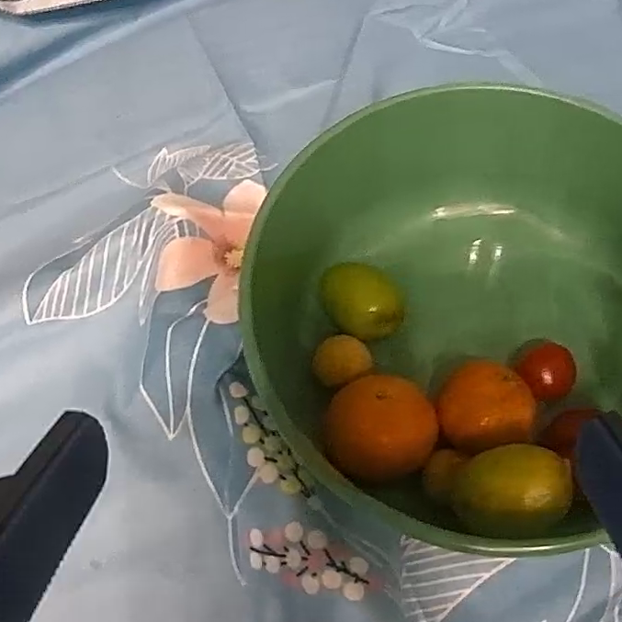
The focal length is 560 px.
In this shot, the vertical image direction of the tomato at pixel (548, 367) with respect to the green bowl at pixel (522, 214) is down.
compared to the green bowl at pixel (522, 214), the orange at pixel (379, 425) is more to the left in this shot.
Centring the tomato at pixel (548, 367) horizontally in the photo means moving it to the left.
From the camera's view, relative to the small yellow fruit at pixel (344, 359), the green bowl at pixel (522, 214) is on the right.
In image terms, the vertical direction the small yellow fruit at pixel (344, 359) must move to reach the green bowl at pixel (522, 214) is up.
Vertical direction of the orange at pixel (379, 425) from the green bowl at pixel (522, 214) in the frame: down
